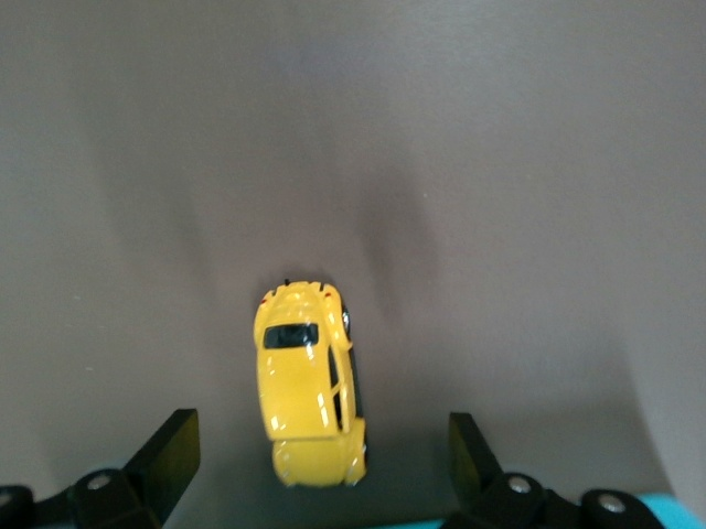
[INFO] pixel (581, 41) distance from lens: 18.4 centimeters
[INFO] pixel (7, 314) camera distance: 24.5 centimeters
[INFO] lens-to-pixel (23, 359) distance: 24.8 centimeters
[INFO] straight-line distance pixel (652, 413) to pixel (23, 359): 34.1 centimeters
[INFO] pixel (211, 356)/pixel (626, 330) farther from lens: Pixel (211, 356)
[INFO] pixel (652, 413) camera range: 20.3 centimeters
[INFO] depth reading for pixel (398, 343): 21.6 centimeters
